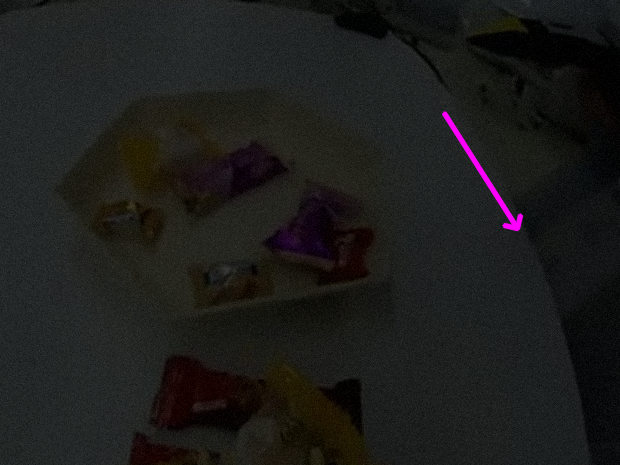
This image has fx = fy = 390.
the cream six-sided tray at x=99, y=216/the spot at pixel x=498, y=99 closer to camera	The cream six-sided tray at x=99, y=216.
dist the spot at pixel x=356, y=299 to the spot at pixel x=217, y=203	10.6 cm.
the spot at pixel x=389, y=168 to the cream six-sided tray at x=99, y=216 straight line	23.4 cm.
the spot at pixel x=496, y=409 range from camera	20.0 cm.
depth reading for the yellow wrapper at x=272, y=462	11.6 cm.
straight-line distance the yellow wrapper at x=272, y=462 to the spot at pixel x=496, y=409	15.7 cm.
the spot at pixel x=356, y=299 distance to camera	22.7 cm.
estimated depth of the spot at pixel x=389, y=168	33.0 cm.
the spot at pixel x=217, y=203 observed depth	24.4 cm.
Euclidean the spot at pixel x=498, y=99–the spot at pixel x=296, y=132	333.9 cm.
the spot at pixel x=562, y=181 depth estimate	32.7 cm.
